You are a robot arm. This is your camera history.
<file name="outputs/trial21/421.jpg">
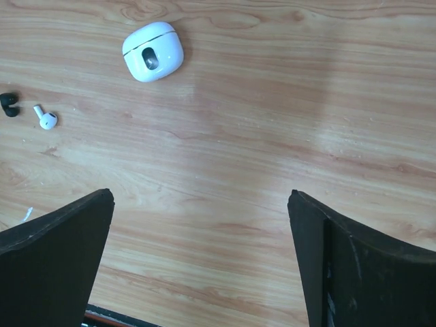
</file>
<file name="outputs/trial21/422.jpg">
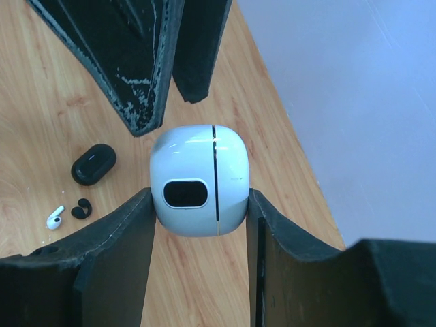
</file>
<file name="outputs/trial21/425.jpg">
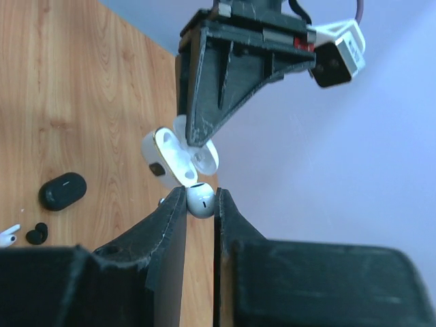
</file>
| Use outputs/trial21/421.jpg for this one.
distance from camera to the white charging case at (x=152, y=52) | 0.253 metres |
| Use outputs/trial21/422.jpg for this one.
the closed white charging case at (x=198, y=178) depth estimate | 0.123 metres |
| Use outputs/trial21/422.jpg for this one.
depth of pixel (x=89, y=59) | 0.101 metres |
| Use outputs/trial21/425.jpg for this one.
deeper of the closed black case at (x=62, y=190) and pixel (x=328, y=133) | pixel (x=328, y=133) |
